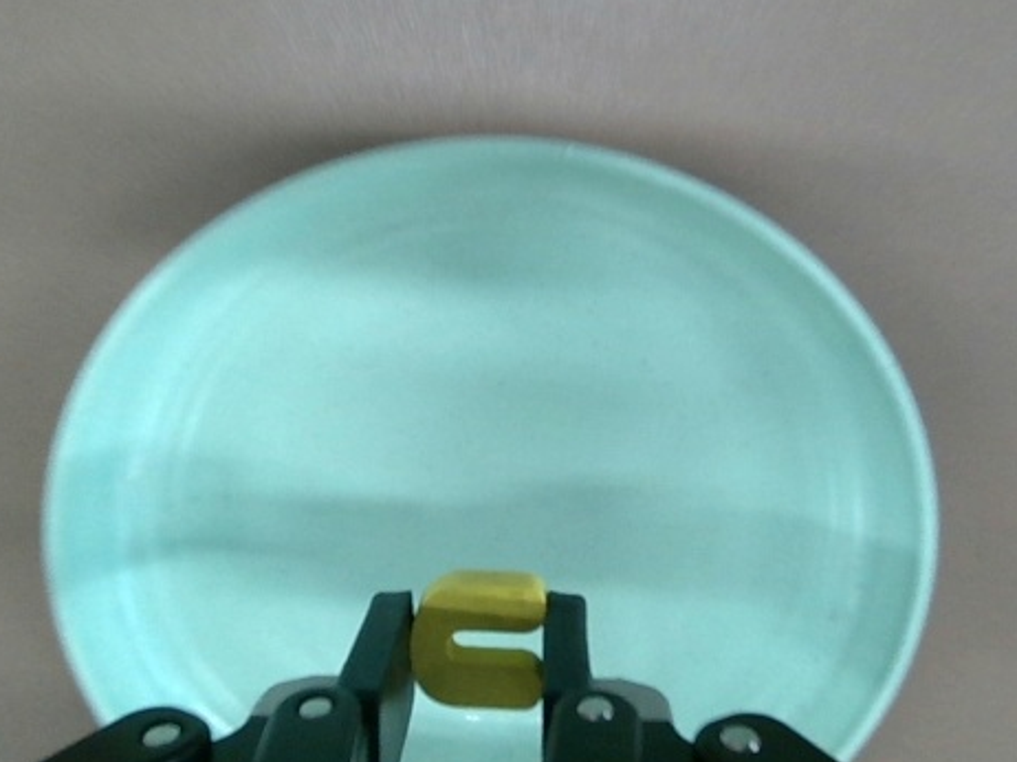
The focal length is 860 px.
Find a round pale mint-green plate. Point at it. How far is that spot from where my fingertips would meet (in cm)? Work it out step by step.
Where the fingertips would meet: at (482, 648), depth: about 16.4 cm
Round pale mint-green plate: at (436, 357), depth: about 19.9 cm
Ahead = object depth - fingertip depth = 19.9 - 16.4 = 3.5 cm
Right of the fingertips: about -1.3 cm
Down from the fingertips: about -5.5 cm
Total distance = sqrt(ahead^2 + right^2 + down^2) = sqrt(3.5^2 + (-1.3)^2 + (-5.5)^2) = 6.6 cm
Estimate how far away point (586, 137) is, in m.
0.189
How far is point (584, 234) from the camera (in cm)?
18.9
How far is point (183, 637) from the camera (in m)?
0.209
